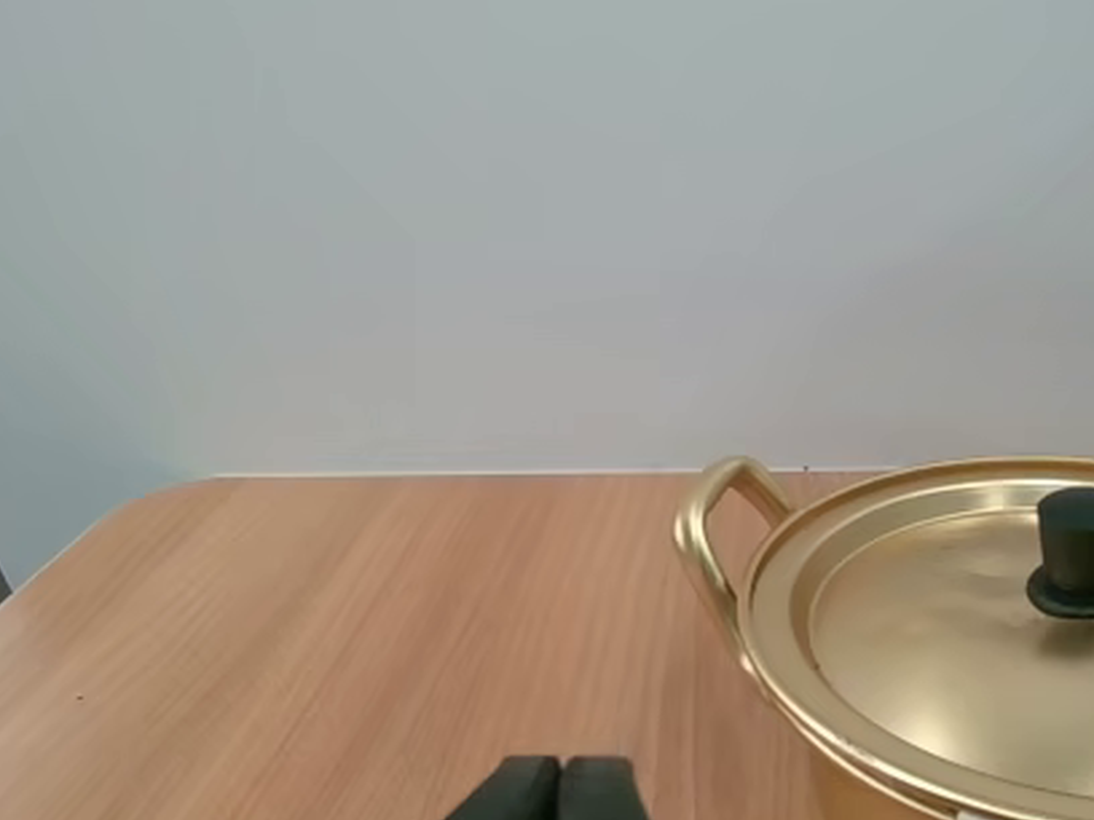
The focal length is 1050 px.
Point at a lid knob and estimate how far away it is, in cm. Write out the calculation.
Pixel: (1084, 580)
Opposite edges: (1085, 486), (1085, 617)
Size in pixels = 617 - 486 = 131 px
Real size: about 3.3 cm
Distance from the camera = focal length * real size / size in pixels = 1050 * 3.3 / 131 = 26.5 cm
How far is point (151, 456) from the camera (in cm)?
54.3
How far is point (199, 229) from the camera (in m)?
0.472
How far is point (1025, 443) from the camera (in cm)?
47.9
